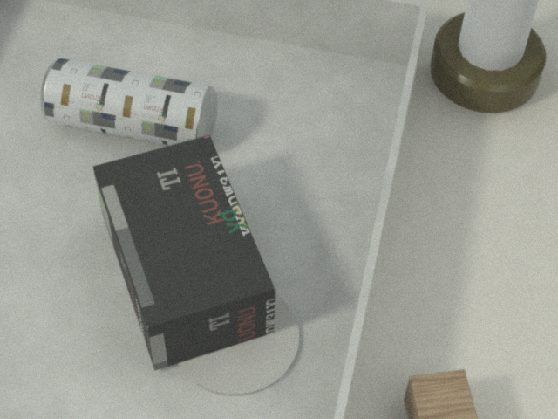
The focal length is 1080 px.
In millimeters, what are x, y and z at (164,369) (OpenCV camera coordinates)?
(-81, 114, 768)

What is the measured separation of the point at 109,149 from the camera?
0.881 metres

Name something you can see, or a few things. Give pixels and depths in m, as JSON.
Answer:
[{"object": "can", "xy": [127, 103], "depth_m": 0.847}, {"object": "box", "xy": [185, 251], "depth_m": 0.747}]

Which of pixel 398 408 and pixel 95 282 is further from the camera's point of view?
pixel 95 282

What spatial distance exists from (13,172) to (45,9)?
0.183m

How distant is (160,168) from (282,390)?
18.3 cm

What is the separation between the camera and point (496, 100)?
0.897m

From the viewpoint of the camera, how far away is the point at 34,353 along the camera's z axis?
773 millimetres

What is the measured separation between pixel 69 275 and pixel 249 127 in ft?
0.645

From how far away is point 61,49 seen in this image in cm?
94.4

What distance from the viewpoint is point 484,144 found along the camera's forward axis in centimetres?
89.5

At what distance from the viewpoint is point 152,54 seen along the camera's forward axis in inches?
37.10

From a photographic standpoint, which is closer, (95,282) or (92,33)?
(95,282)

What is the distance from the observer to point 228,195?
77.5cm

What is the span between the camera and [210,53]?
37.18 inches

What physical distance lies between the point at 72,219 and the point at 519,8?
385 mm

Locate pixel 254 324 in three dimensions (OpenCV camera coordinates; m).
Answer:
(-0.017, 0.081, 0.760)

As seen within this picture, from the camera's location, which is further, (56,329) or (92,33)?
(92,33)
